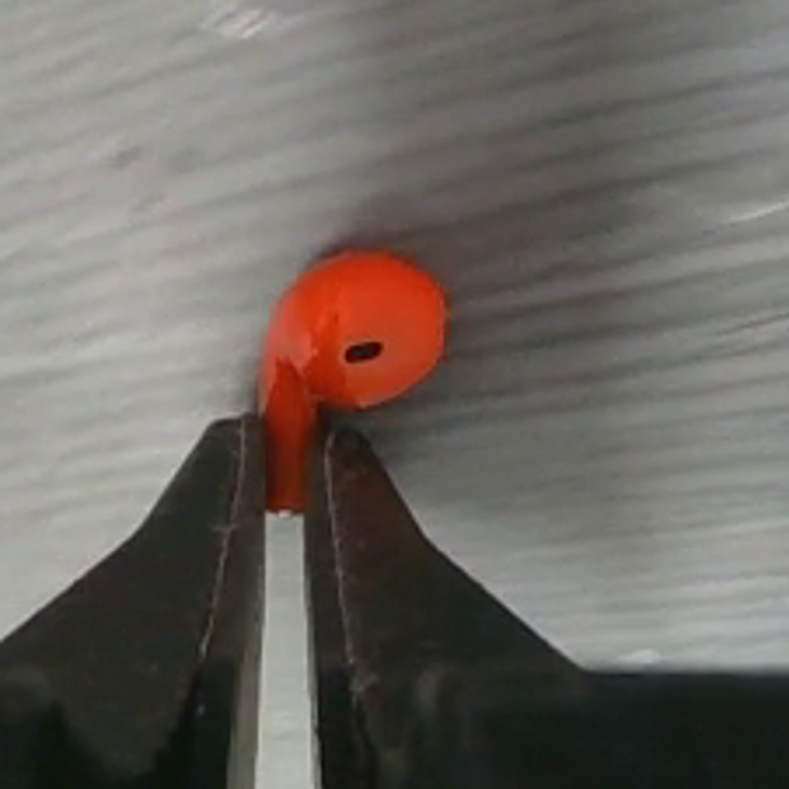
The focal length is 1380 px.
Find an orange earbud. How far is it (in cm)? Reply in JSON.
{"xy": [361, 326], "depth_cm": 13.4}
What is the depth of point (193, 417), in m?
0.156
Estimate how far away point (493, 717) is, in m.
0.038
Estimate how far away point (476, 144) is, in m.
0.134
